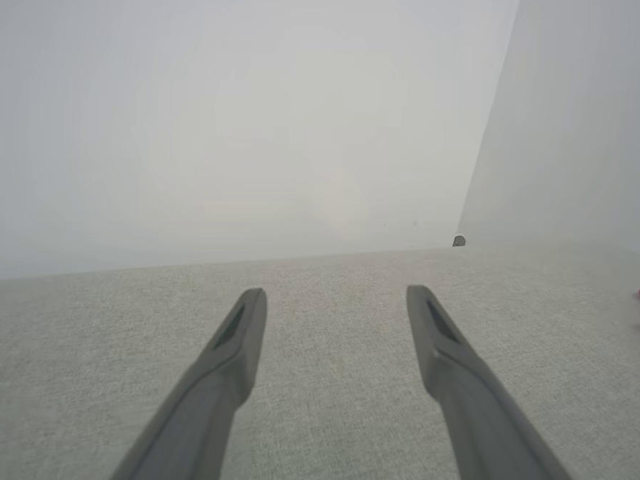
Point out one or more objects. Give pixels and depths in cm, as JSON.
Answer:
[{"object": "pale wall", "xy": [170, 132], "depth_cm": 49.6}]

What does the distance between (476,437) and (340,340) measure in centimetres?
20.0

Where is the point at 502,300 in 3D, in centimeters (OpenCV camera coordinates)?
(17.3, 5.7, 31.8)

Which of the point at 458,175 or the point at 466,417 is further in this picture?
the point at 458,175

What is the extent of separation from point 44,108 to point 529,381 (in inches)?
23.10

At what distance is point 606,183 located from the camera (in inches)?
32.16

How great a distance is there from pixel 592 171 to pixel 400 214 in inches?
20.19

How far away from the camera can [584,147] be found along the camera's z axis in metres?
0.74

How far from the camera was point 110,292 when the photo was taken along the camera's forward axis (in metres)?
0.31

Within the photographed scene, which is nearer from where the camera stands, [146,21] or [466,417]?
[466,417]

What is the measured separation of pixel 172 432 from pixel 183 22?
508 millimetres

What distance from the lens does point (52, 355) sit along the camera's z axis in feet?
0.76

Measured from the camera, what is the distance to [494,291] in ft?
1.09

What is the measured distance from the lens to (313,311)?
0.944 ft

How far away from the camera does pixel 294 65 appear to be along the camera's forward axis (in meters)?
0.50

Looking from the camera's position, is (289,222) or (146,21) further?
(289,222)

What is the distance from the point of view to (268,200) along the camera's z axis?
0.58 meters

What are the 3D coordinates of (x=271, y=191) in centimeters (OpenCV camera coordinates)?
(-7.6, -7.8, 57.0)
